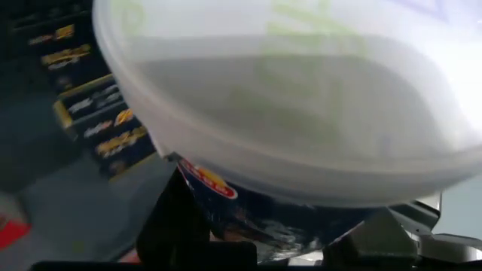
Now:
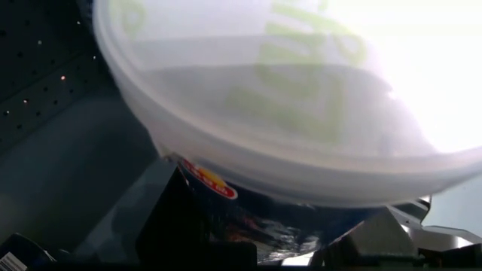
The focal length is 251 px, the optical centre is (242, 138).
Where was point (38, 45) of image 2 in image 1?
out of view
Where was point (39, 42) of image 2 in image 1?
out of view
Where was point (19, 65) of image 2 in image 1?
out of view
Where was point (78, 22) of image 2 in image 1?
out of view
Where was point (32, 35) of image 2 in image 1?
out of view
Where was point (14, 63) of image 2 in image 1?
out of view
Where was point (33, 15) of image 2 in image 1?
out of view
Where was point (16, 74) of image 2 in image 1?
out of view
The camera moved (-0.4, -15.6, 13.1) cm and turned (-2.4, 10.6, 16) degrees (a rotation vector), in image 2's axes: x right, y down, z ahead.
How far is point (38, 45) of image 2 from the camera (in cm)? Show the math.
Match in image 1: out of view, so can't triangulate
Depth by eye ≈ 28.6 cm
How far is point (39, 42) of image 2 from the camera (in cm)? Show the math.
Match in image 1: out of view, so can't triangulate
Depth by eye ≈ 28.7 cm
